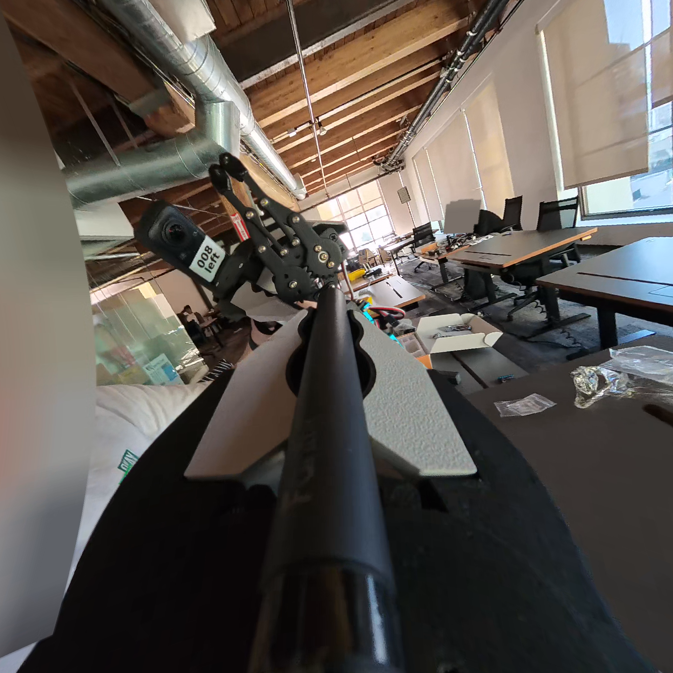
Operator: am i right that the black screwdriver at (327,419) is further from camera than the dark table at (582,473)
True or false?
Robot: False
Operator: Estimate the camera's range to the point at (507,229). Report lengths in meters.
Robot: Depth: 4.218 m.
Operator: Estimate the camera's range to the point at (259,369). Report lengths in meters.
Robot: I'd estimate 0.094 m.
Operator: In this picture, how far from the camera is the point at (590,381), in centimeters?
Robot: Roughly 44.9 cm from the viewpoint.
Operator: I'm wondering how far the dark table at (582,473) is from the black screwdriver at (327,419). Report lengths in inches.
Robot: Best guess: 18.4 in.
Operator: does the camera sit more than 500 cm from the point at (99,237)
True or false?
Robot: False
